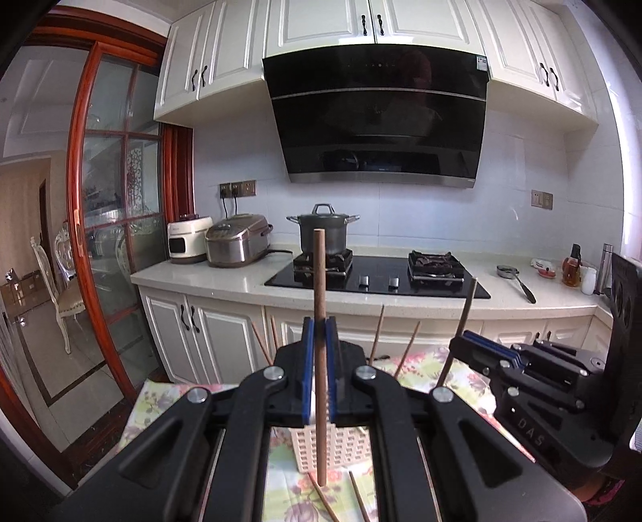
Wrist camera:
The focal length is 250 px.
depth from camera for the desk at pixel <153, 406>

38.7 cm

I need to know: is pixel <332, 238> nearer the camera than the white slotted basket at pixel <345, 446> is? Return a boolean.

false

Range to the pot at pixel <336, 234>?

94.4 cm

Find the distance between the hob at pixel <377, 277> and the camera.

90.6 cm

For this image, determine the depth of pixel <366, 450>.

30.0 cm

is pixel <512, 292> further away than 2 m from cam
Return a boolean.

false

